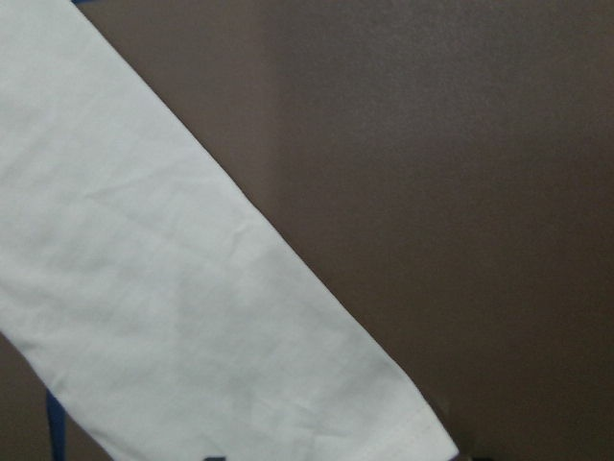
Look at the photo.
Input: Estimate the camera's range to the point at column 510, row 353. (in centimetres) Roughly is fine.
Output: 16 centimetres.
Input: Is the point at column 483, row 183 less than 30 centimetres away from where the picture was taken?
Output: Yep.
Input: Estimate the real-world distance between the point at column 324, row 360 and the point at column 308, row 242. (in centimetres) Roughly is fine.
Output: 5 centimetres.
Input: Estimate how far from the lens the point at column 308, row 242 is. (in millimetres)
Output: 177 millimetres.
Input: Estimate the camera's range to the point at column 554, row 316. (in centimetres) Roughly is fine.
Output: 16 centimetres.
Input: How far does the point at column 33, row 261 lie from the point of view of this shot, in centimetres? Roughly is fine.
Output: 20 centimetres.
